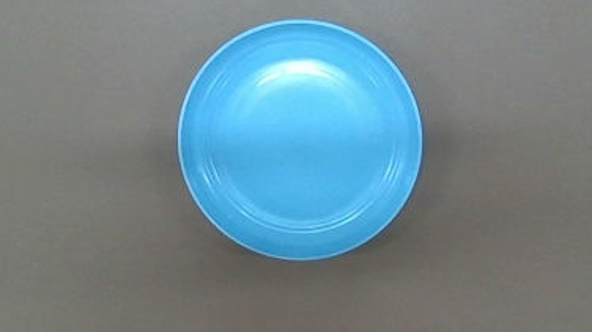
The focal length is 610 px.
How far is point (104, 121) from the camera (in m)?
0.52
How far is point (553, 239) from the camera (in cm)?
53.8
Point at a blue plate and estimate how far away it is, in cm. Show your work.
Position in the image: (301, 131)
Opposite edges: (178, 140), (421, 140)
Apparent size = 421 - 178 = 243 px
Actual size ≈ 19.7 cm
Depth = focal length * actual size / apparent size = 610 * 19.7 / 243 = 49.5 cm
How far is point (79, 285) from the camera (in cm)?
55.2
